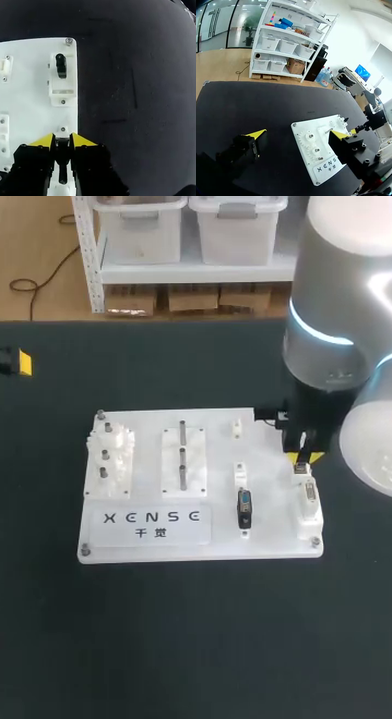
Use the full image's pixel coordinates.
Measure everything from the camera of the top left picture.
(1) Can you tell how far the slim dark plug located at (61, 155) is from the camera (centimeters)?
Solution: I'd say 8.9cm.
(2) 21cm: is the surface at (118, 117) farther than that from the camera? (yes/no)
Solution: no
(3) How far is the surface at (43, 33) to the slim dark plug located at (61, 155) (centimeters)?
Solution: About 16.4cm, straight-line.
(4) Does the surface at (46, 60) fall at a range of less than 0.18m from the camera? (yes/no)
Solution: yes
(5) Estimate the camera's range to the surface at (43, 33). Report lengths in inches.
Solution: Roughly 5.9in from the viewpoint.
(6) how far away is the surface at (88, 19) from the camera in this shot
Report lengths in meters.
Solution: Estimated at 0.171m.
